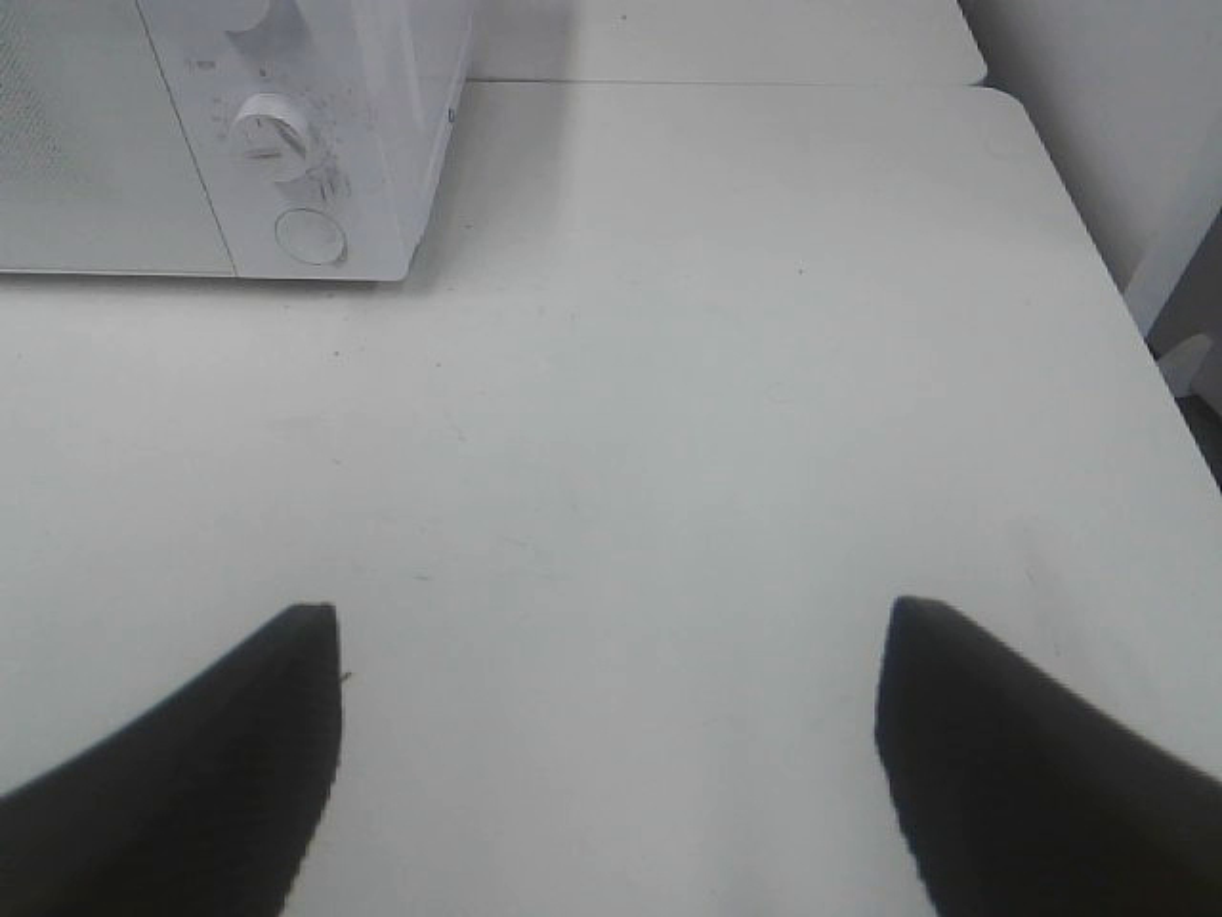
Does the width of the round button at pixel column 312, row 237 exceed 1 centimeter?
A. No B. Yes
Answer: B. Yes
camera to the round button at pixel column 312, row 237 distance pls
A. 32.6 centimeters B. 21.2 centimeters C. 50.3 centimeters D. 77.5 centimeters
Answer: C. 50.3 centimeters
